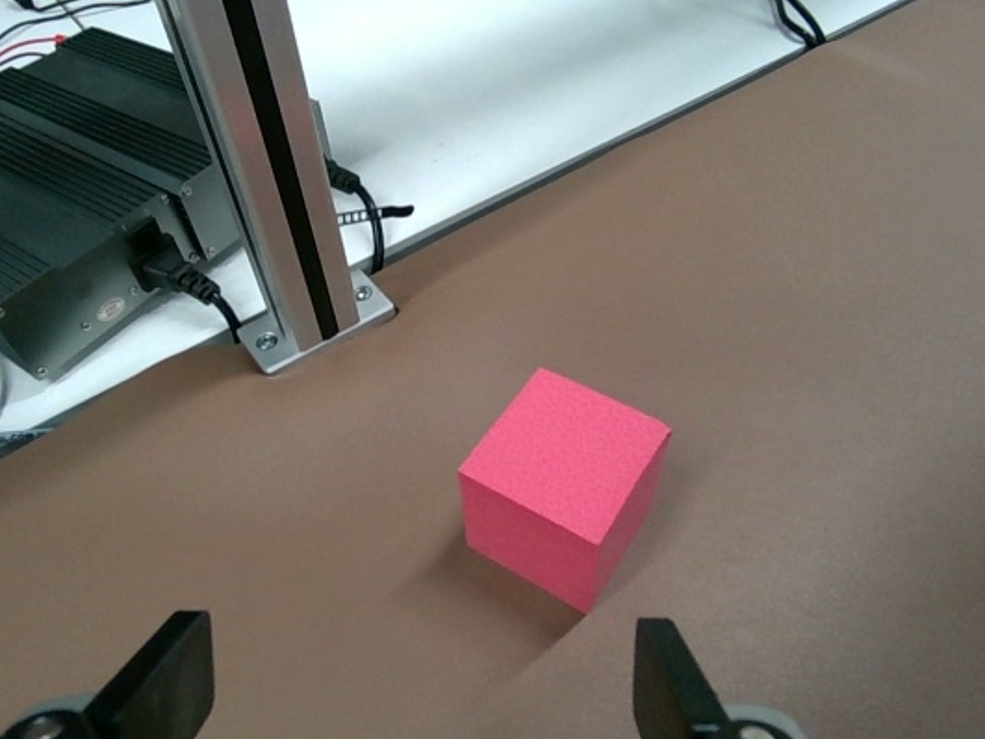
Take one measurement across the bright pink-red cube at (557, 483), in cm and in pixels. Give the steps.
Actual span ≈ 8.3 cm
Opposite edges: (508, 569), (608, 397)
Span in the image = √((608 − 508)² + (569 − 397)²) = 199 px
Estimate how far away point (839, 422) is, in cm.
34.5
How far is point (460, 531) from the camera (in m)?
0.32
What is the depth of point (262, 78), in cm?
27.8
